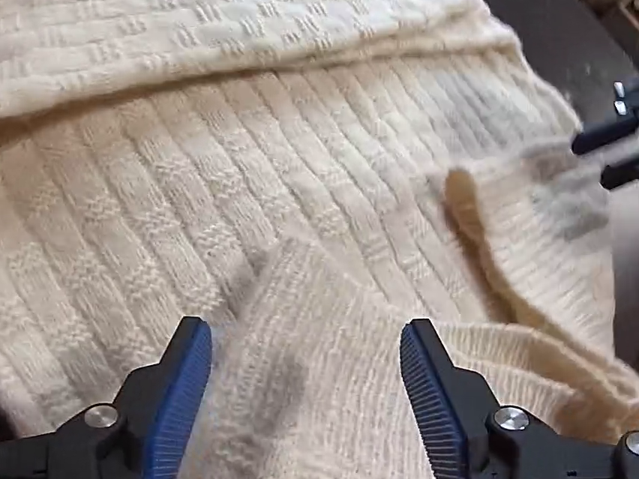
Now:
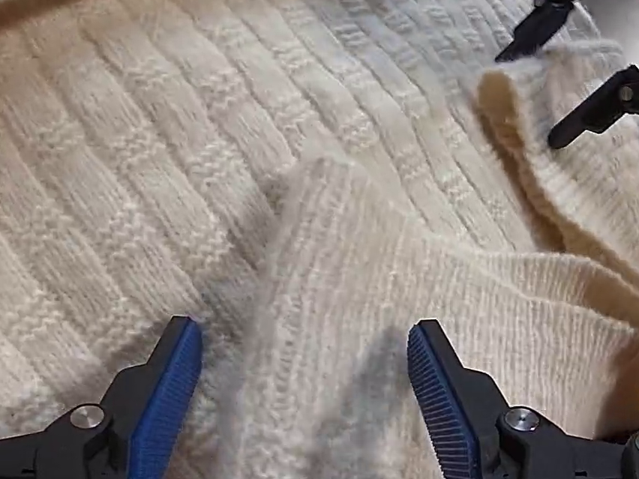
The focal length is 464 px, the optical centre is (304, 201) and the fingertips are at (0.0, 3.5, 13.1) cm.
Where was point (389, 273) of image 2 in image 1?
[339, 328]
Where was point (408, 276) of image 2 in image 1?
[356, 332]
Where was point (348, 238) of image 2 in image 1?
[304, 297]
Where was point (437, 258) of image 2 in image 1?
[385, 321]
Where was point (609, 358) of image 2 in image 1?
[549, 415]
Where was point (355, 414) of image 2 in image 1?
[299, 427]
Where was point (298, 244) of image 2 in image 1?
[266, 299]
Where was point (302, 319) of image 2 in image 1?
[262, 350]
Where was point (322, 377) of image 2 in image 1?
[272, 392]
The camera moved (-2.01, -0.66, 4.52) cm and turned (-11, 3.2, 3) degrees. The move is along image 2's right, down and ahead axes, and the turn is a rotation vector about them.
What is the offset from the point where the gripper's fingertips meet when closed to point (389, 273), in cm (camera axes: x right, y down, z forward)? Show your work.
In image 1: (339, 328)
Lens distortion: small
With the camera's turn undone = (339, 328) rotated by (11, -3.2, -3) degrees = (316, 234)
Shift in x = 316 - 389 = -73 px
Pixels from centre = 316 - 304 = 12 px
Depth = (focal length * move right - pixels from centre * move ahead) / shift = (464 * (-2.01) - 12 * 4.52) / (-73) = (-932.64 - 54.24) / (-73) = -986.88 / (-73) = 13.5 cm
Right of the camera = (x - centre x) * depth / focal length = (389 - 304) * 13.5 / 464 = 2.5 cm
Down from the camera = (y - centre y) * depth / focal length = (273 - 201) * 13.5 / 464 = 2.1 cm
From the fingertips = (right, down, depth) - fingertips = (2.5, 2.1, 13.5) - (0.0, 3.5, 13.1) = (2.5, -1.4, 0.4) cm
Between the fingers? maybe
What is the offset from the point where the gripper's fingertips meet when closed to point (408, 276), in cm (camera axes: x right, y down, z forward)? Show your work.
In image 1: (356, 332)
Lens distortion: small
With the camera's turn undone = (356, 332) rotated by (11, -3.2, -3) degrees = (333, 237)
Shift in x = 333 - 408 = -75 px
Pixels from centre = 333 - 304 = 29 px
Depth = (focal length * move right - pixels from centre * move ahead) / shift = (464 * (-2.01) - 29 * 4.52) / (-75) = (-932.64 - 131.08) / (-75) = -1063.72 / (-75) = 14.2 cm
Right of the camera = (x - centre x) * depth / focal length = (408 - 304) * 14.2 / 464 = 3.2 cm
Down from the camera = (y - centre y) * depth / focal length = (276 - 201) * 14.2 / 464 = 2.3 cm
From the fingertips = (right, down, depth) - fingertips = (3.2, 2.3, 14.2) - (0.0, 3.5, 13.1) = (3.2, -1.2, 1.1) cm
Between the fingers? maybe
